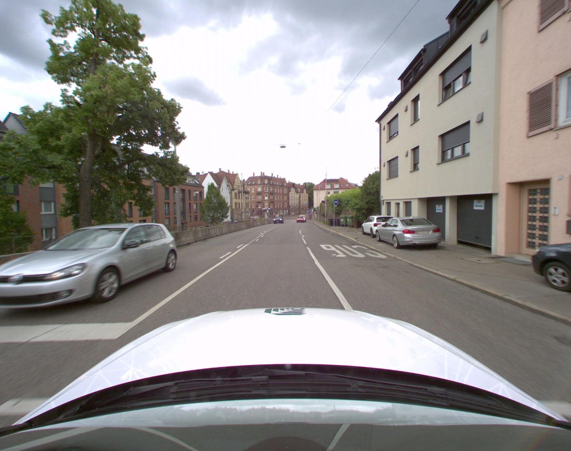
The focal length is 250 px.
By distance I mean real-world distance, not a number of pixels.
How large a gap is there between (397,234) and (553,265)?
6.26m

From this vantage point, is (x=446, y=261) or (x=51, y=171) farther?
(x=51, y=171)

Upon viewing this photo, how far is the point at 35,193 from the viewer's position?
2356cm

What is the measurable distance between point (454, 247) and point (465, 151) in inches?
158

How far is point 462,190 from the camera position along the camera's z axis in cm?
1043

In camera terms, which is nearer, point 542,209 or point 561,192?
point 561,192

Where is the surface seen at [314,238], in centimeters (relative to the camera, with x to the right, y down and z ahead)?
(188, 84, 1650)

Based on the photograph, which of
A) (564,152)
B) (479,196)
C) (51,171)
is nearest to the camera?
(564,152)

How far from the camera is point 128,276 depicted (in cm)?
517

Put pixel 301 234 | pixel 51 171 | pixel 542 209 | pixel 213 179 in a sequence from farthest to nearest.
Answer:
pixel 213 179, pixel 301 234, pixel 51 171, pixel 542 209

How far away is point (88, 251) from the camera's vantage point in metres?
4.87

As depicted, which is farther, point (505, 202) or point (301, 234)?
point (301, 234)

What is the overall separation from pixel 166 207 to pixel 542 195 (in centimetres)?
4773

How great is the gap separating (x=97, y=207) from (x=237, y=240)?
29.2 ft

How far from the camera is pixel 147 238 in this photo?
20.0 feet

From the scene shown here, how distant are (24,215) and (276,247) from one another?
13154 millimetres

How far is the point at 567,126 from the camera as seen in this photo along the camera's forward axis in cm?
647

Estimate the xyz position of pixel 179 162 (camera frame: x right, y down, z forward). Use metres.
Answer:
(-7.82, -4.63, 17.85)

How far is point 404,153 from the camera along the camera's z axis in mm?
16016

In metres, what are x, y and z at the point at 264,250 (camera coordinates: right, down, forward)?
(-0.93, 1.06, 10.88)

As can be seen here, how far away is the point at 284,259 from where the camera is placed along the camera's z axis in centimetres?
851

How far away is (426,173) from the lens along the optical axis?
13.3m

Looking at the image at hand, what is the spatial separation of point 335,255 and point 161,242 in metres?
6.07
